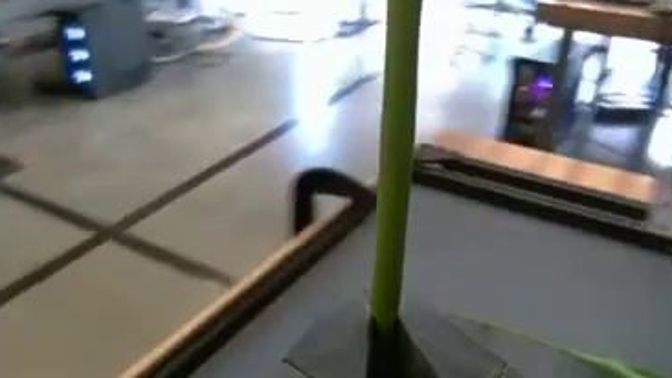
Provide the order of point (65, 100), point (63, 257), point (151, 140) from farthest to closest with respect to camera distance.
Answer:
1. point (65, 100)
2. point (151, 140)
3. point (63, 257)

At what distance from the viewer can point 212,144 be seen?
9.351 feet

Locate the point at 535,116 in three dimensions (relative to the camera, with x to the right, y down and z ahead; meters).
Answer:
(0.838, -0.304, 2.539)

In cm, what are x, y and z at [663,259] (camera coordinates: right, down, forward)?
(34.2, 7.4, 62.3)

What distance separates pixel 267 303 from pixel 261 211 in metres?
1.781

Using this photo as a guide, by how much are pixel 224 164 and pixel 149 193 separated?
15.23 inches

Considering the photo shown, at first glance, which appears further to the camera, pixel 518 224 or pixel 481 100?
pixel 481 100

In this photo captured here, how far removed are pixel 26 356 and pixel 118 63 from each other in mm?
2161

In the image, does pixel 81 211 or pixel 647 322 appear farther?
pixel 81 211

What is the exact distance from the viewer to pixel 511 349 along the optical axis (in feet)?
1.635

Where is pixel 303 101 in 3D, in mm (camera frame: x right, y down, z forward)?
(-183, -485, 3360)

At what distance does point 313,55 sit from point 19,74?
1837 millimetres

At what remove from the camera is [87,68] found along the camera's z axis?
125.88 inches

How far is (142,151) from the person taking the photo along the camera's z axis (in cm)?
273.5

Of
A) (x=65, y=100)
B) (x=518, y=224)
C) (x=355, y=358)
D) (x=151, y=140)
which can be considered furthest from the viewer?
(x=65, y=100)

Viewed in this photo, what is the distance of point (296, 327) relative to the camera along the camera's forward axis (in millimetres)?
516

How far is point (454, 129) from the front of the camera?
10.088ft

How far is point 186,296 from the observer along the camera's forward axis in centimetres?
182.4

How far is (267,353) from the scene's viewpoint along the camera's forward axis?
48.7 centimetres

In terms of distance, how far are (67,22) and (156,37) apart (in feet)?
3.235

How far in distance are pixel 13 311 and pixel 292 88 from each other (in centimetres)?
215.8

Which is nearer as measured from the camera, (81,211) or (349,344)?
(349,344)

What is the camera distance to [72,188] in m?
2.405
